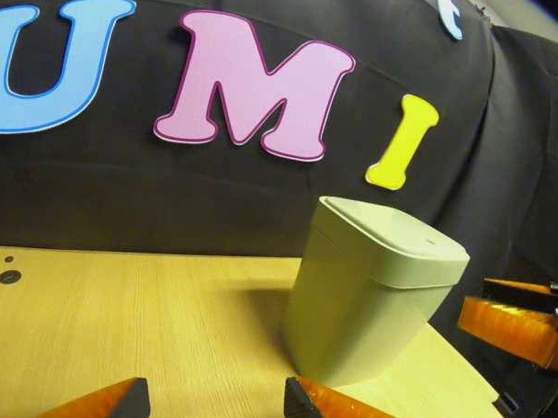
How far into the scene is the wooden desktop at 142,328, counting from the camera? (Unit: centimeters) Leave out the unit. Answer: 41.6
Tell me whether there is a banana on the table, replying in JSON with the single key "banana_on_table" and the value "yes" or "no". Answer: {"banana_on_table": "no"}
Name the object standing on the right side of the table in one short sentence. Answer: It is a pale green bin with a lid.
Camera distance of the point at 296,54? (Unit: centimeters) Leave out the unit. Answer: 52.1
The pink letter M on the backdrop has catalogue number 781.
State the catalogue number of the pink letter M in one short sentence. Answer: The catalogue number of the pink letter M is 781.
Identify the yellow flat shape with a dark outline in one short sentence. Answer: It is a yellow cutout of the letter I.
